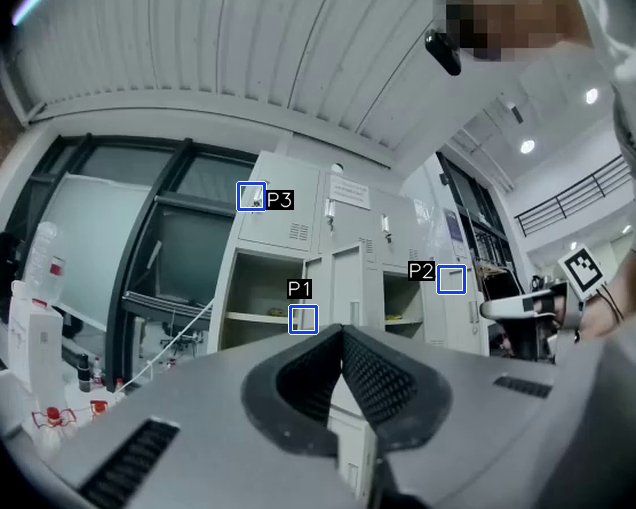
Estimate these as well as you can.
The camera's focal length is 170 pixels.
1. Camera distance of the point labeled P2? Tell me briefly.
It's about 25.5 in away.
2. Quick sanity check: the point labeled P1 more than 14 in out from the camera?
yep
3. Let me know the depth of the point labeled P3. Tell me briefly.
About 24.8 in.
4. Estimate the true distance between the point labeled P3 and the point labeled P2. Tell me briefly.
Just about 36.5 in.
